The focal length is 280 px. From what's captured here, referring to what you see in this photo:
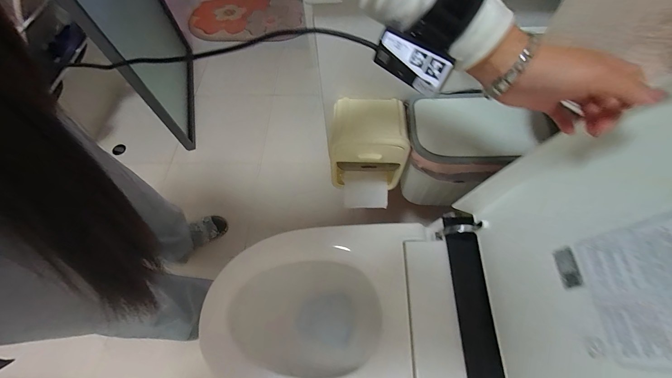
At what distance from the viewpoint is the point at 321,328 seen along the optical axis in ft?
2.389

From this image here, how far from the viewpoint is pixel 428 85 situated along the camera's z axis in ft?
0.817

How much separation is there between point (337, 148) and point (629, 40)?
0.420m

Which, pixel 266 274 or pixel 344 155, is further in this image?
pixel 266 274

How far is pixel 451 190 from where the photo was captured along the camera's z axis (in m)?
0.648

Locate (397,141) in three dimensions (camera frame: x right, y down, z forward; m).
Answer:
(0.118, -0.091, 0.547)

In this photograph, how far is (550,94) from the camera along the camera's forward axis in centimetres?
25.5

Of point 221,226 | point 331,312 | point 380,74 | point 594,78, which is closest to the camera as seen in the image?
point 594,78

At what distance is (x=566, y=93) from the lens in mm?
247

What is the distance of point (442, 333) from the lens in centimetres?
51.6

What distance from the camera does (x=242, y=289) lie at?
0.759 meters

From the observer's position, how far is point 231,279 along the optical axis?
0.584 m

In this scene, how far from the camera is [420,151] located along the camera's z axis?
1.796 feet

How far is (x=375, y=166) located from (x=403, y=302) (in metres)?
0.281

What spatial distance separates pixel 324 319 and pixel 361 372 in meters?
0.242

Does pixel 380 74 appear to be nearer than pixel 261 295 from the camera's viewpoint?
Yes

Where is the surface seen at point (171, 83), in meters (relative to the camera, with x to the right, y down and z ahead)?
(-0.733, -0.471, 1.264)

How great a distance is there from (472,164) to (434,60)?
345 mm

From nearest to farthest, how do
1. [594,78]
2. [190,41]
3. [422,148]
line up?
[594,78]
[422,148]
[190,41]

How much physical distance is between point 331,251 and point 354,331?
0.818 ft

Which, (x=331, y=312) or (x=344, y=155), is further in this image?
(x=331, y=312)

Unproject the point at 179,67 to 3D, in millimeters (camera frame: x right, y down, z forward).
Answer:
(-723, -562, 1311)

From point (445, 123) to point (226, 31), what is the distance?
4.933 ft
